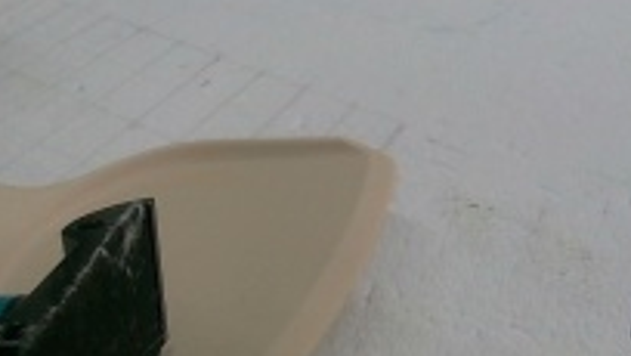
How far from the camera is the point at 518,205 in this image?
201 mm

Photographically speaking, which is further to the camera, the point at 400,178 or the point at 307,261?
the point at 400,178

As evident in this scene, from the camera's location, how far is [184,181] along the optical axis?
0.20m

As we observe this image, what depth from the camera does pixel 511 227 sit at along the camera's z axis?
194 mm

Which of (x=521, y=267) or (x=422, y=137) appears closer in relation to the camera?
(x=521, y=267)

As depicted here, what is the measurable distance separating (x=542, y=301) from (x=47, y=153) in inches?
6.22

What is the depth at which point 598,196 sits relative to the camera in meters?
0.20

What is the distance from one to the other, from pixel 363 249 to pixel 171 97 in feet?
0.33

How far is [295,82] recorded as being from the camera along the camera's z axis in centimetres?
24.9

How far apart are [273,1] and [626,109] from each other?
149 mm

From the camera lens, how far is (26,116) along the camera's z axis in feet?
0.77

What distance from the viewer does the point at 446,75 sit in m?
0.25

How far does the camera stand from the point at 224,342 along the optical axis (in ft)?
0.53

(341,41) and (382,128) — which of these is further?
(341,41)

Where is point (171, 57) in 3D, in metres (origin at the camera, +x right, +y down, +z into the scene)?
(-0.055, -0.046, 0.261)

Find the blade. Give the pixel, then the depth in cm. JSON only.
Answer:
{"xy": [248, 246], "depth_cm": 18.2}

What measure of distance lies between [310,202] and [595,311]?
8.1 centimetres

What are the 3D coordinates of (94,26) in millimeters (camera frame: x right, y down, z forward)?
(-89, -61, 278)
